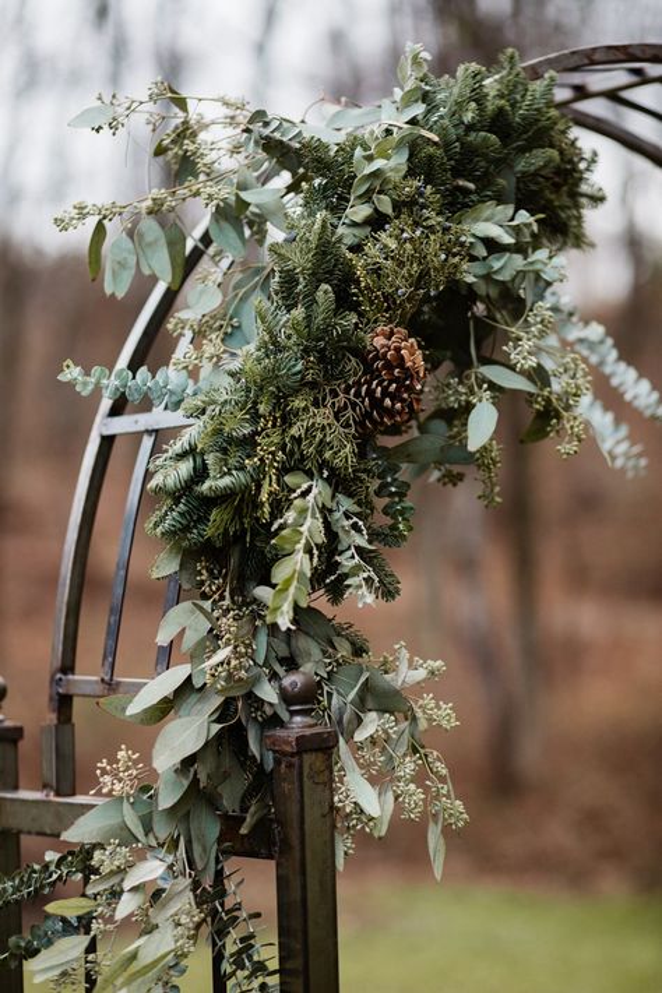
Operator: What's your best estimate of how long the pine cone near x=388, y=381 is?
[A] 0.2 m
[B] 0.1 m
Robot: [B]
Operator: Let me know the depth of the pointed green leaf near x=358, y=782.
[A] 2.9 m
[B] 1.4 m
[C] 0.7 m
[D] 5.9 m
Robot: [B]
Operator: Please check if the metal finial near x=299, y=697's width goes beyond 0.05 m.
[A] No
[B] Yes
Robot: [A]
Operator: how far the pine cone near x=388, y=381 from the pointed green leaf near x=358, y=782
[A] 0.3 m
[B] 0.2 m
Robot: [A]
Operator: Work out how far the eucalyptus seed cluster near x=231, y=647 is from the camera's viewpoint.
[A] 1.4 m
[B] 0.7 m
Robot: [A]
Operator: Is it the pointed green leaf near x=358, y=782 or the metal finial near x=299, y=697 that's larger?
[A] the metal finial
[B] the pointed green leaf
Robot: [B]
